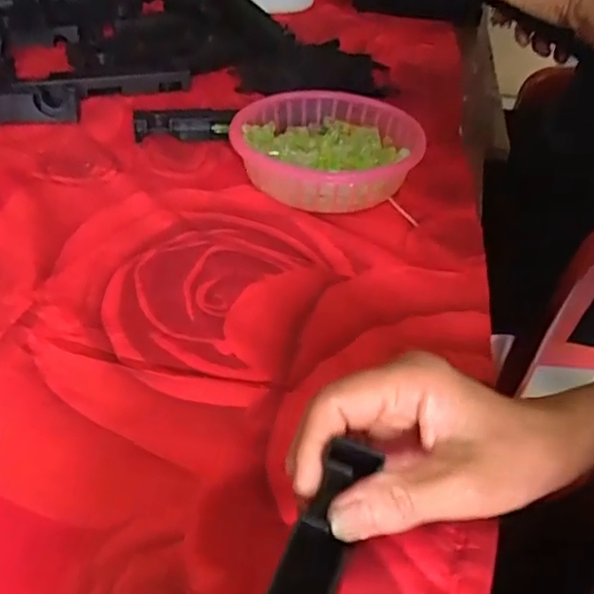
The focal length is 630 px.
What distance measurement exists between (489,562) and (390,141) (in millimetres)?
407

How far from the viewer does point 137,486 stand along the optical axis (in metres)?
0.327

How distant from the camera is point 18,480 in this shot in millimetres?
323

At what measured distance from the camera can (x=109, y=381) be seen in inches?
14.97

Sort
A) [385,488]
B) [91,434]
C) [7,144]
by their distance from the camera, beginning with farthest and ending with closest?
[7,144]
[91,434]
[385,488]

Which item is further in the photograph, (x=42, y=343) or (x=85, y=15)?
(x=85, y=15)

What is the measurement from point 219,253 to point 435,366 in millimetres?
255

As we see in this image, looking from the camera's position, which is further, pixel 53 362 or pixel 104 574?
pixel 53 362

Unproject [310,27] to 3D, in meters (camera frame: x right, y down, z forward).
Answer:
(0.020, -0.411, 0.981)

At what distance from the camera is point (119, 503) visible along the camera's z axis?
1.047 ft

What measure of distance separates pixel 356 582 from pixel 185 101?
0.538m

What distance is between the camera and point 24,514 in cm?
31.0

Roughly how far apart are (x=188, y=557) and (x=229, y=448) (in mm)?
67

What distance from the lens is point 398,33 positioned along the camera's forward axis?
98.0cm

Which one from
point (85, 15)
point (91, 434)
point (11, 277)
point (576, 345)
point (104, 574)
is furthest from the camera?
point (85, 15)

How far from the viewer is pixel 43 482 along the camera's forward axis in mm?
324

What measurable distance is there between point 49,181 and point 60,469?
12.28 inches

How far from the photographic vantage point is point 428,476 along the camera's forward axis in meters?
0.258

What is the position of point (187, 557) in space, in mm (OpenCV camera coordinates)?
(-53, 125, 298)

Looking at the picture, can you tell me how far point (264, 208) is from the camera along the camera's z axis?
543mm

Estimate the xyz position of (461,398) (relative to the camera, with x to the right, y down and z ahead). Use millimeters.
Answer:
(71, 44, 274)

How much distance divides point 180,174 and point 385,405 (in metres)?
0.382

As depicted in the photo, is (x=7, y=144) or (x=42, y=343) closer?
(x=42, y=343)
